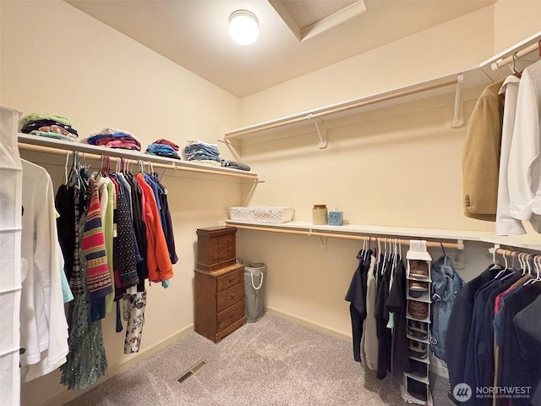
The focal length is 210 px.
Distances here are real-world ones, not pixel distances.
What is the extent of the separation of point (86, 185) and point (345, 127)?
1997mm

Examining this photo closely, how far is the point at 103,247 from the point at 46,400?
111 centimetres

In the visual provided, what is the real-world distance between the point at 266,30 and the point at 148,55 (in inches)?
41.2

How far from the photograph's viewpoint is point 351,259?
1.97 metres

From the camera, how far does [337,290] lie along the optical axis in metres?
2.04

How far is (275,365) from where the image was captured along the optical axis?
169 centimetres

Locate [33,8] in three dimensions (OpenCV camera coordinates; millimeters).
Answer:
(-1434, -1173, 1299)

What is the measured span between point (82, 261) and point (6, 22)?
1.42m

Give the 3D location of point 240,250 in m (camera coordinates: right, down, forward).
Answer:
(-0.38, 0.60, 2.69)

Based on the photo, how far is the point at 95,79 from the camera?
61.2 inches

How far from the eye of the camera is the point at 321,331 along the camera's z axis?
2111mm

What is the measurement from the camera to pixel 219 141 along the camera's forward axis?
248 centimetres

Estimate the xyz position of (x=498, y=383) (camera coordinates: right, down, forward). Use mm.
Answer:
(946, 750, 892)

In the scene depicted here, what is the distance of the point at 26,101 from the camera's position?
50.3 inches

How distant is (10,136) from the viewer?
0.80 metres

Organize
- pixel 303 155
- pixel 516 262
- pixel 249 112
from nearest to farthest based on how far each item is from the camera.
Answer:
pixel 516 262 < pixel 303 155 < pixel 249 112

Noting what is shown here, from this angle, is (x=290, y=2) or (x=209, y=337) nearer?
(x=290, y=2)

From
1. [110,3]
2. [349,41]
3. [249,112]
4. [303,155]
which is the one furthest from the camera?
[249,112]

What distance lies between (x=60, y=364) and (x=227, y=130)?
2.30 meters

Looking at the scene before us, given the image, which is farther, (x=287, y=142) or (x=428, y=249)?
(x=287, y=142)

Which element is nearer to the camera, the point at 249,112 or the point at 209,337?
the point at 209,337

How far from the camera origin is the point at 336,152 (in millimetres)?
2049

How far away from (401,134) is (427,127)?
6.9 inches
